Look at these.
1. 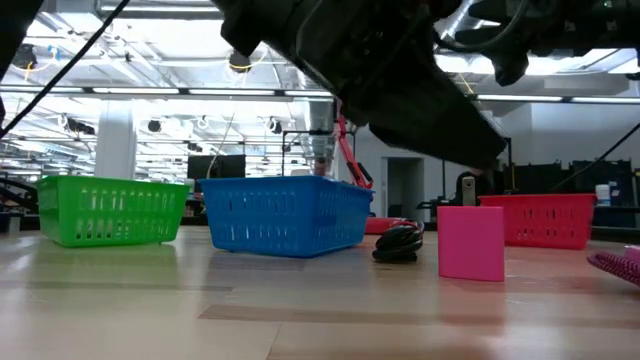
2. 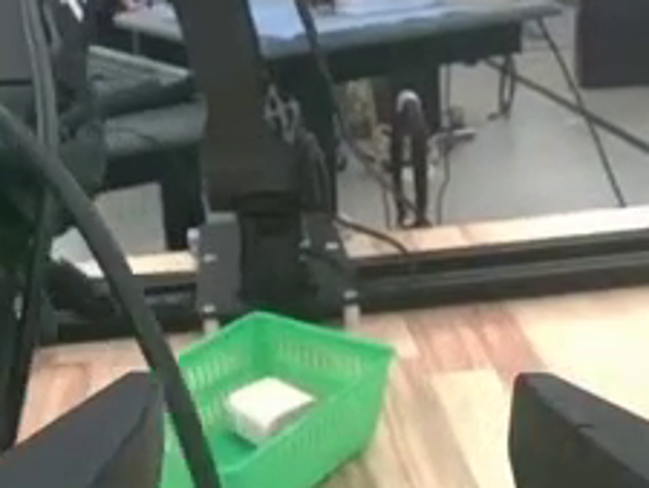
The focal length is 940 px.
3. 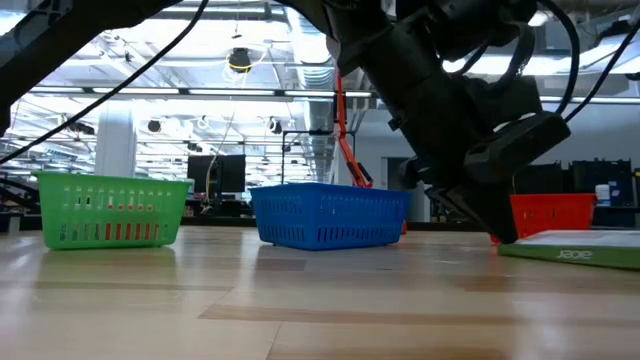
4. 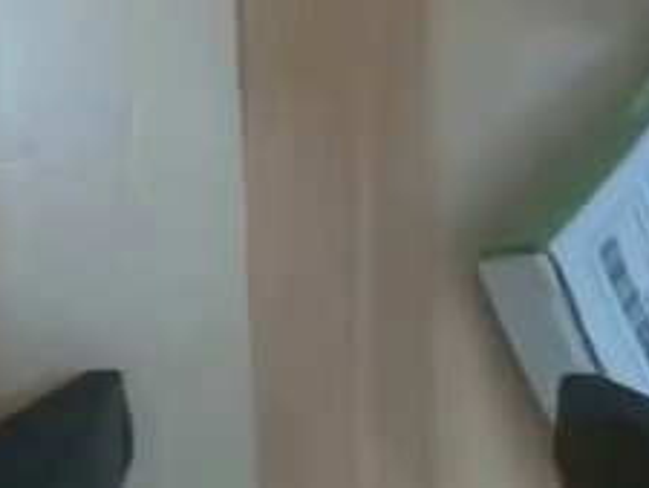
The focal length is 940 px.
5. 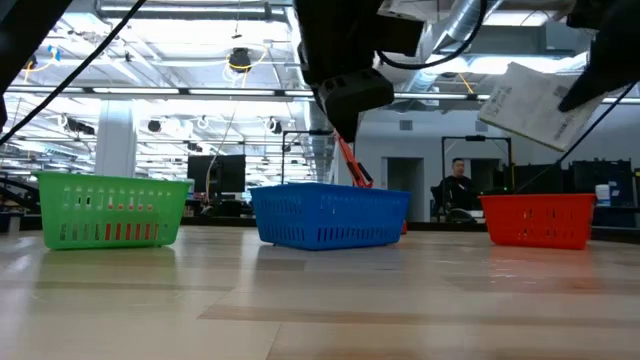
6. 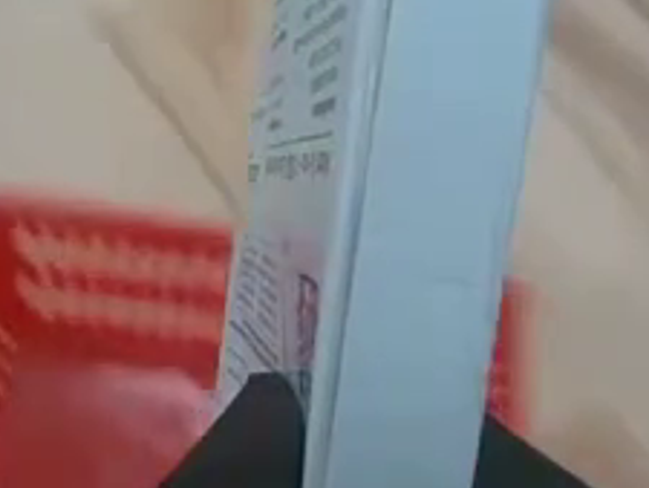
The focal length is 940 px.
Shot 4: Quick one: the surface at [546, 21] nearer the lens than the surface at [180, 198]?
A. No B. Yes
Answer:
A
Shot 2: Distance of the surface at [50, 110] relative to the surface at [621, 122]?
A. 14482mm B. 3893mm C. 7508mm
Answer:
B
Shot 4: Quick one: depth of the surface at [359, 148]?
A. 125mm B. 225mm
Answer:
A
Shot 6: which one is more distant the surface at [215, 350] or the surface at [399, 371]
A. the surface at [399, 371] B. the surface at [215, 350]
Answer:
B
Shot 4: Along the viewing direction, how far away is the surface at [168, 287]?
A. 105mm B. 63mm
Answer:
A
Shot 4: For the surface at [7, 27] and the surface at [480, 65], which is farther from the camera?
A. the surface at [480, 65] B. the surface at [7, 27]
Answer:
A
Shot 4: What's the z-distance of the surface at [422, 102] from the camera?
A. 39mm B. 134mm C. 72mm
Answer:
B
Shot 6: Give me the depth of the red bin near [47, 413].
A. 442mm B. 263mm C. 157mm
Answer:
B
